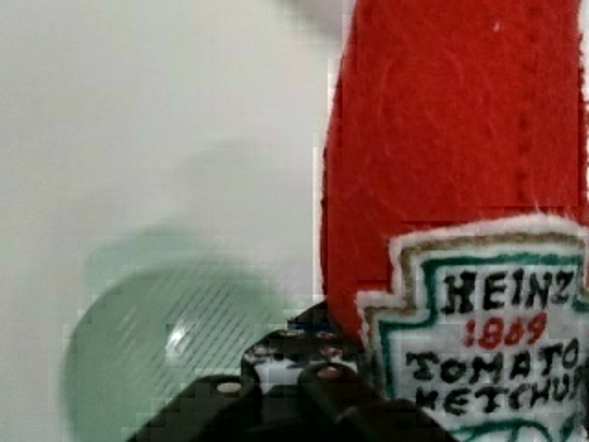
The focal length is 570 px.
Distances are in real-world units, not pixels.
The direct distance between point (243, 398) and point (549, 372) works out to 66 mm.
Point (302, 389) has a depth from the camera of 107 mm.
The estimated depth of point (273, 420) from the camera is 104 mm.
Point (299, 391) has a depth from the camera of 109 mm.
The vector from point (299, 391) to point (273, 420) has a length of 8 mm.
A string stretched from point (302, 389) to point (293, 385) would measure 6 mm.
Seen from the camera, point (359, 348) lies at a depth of 120 mm.
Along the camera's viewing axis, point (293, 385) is 113 mm out.
